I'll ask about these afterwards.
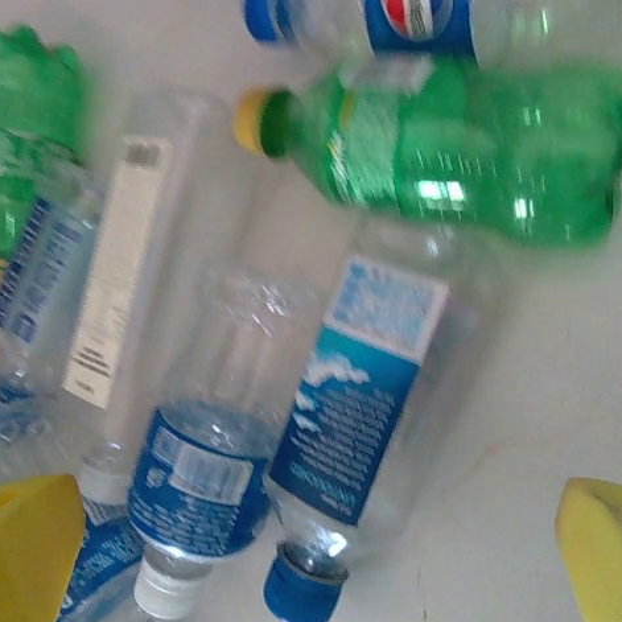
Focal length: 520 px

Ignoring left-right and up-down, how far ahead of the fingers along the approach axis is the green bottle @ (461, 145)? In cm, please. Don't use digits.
Eleven centimetres.
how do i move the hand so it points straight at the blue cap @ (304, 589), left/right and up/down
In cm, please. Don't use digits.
Left: one centimetre and down: eleven centimetres.
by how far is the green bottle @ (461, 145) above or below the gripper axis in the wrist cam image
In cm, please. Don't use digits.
Up: five centimetres.
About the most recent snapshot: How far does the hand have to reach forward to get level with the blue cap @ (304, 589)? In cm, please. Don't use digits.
Six centimetres.
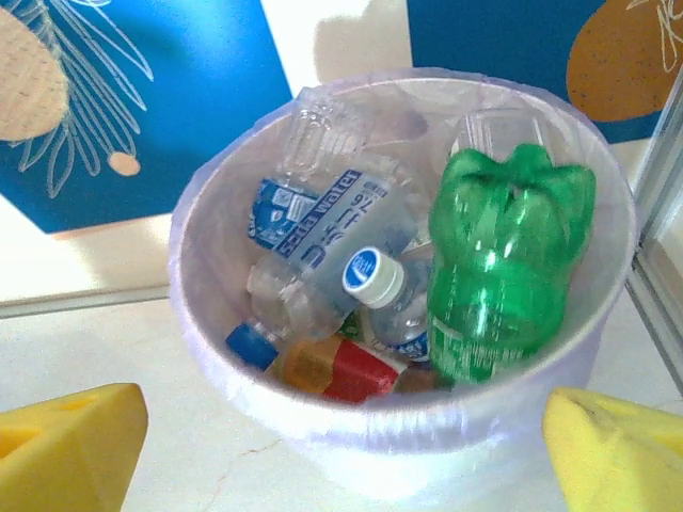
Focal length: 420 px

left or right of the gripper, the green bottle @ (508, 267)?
Right.
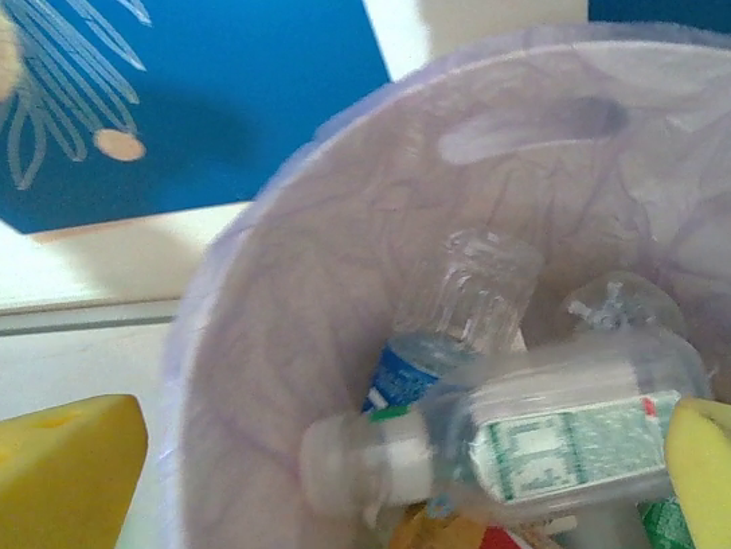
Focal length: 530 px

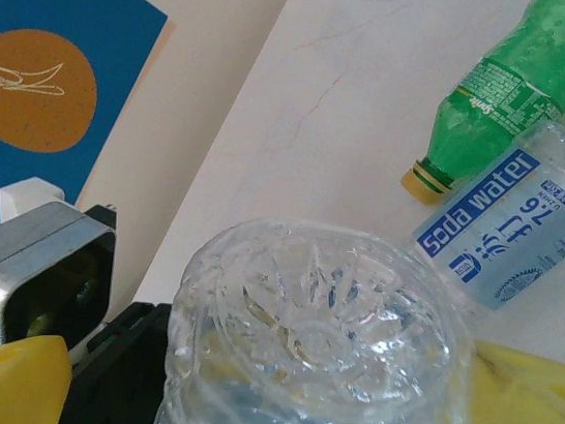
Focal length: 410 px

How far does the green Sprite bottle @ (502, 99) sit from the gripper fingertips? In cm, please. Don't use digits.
Twenty-three centimetres.
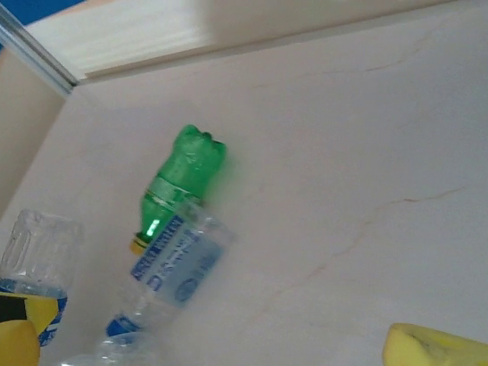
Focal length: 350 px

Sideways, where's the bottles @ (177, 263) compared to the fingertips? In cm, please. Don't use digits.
Left: three centimetres.
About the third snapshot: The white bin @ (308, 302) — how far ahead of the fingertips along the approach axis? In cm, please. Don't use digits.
Thirteen centimetres.
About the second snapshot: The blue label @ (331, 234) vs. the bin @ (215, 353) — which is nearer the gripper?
The bin.
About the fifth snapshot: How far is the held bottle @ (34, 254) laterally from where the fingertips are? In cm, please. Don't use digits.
Left: seventeen centimetres.
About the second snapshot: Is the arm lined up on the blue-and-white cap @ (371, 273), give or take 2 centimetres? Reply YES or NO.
NO.
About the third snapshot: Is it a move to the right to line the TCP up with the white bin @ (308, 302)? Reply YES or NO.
NO.
